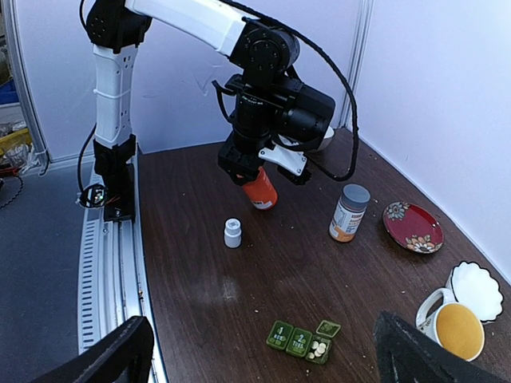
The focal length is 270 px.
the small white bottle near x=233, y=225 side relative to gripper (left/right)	left
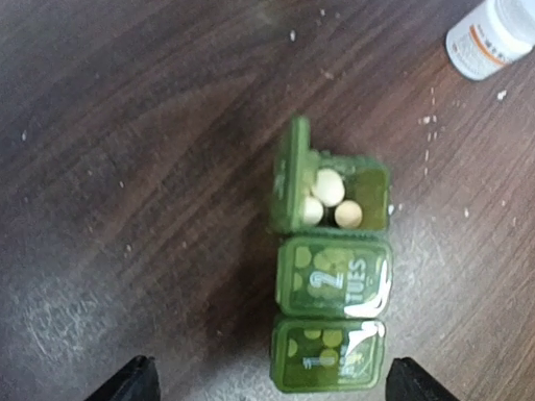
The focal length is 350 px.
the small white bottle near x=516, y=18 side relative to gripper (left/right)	right
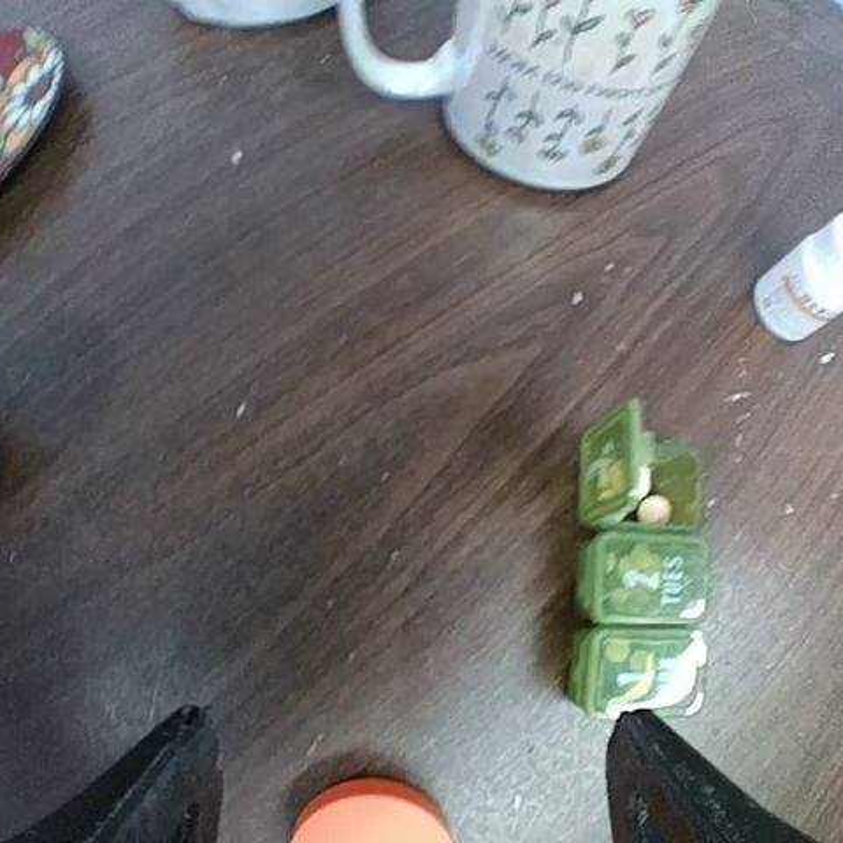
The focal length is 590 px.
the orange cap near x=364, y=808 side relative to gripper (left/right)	left
